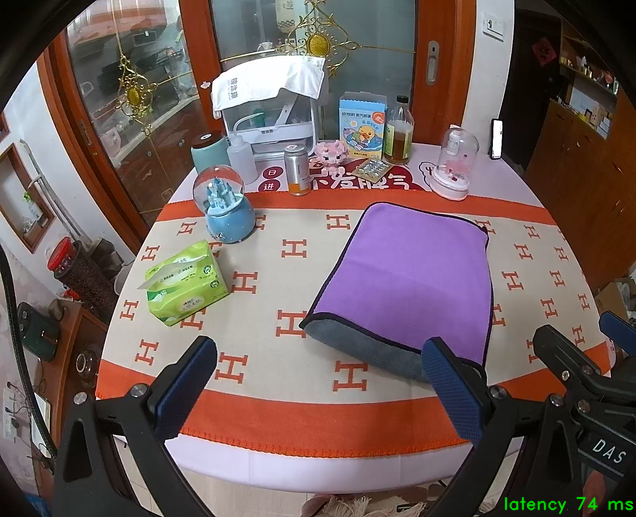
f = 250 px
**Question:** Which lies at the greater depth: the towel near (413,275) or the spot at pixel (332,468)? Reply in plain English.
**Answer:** Looks like the towel near (413,275).

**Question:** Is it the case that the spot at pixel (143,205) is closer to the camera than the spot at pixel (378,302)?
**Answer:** no

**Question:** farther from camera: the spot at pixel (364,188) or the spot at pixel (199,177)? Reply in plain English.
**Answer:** Probably the spot at pixel (364,188).

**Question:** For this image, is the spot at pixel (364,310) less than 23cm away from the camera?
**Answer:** no

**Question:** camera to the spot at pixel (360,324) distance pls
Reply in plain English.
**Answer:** I'd estimate 35.1cm.

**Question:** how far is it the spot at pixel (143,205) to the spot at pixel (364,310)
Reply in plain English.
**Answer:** I get 124.6cm.

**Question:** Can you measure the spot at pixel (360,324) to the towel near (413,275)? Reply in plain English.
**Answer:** Around 13.3cm.

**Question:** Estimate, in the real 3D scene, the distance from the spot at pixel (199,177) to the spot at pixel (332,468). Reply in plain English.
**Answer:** 49.5cm

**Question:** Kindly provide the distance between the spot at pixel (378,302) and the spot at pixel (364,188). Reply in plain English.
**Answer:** Around 30.4cm.

